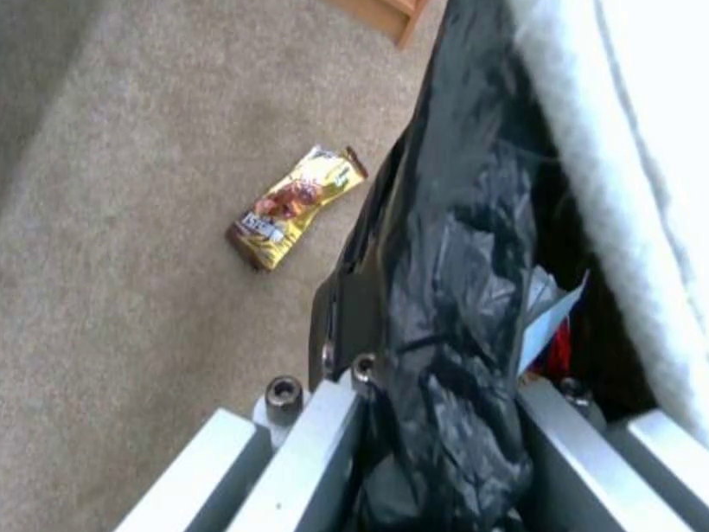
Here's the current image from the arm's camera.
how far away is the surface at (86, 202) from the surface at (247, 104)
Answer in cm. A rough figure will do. 23 centimeters.
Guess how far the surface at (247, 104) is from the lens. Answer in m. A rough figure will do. 0.61 meters.
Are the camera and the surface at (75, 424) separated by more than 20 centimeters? Yes.
